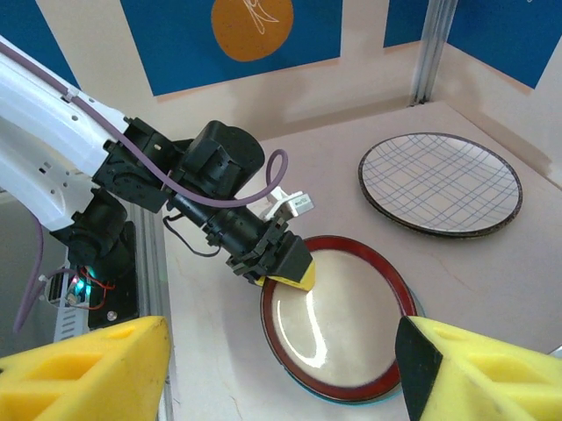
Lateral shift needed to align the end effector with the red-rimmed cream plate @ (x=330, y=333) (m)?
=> 0.060 m to the right
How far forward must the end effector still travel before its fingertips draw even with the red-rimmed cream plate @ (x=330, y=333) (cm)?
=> 24.3 cm
